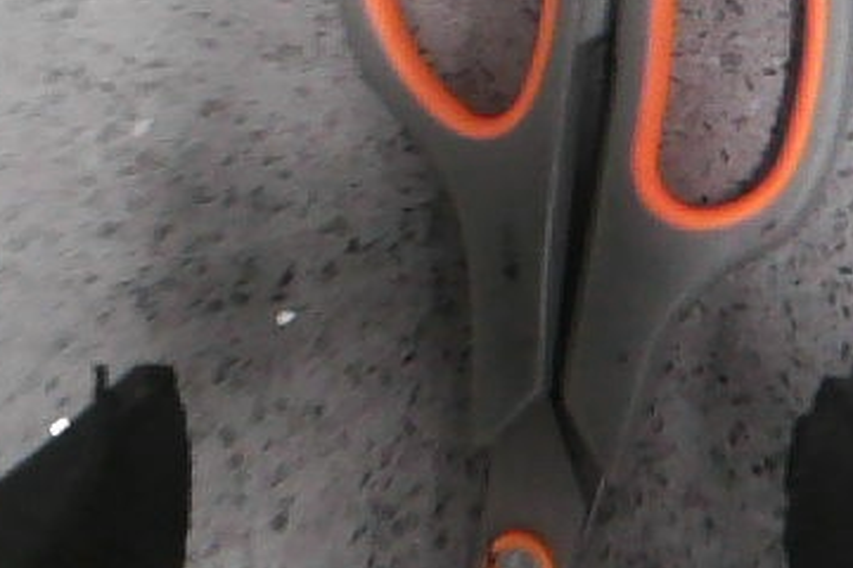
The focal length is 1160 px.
Along where the gripper points, the separation between its tips and the scissors is 5.9 cm.
The side-to-side move that centers the gripper on the scissors is 1.4 cm to the right.
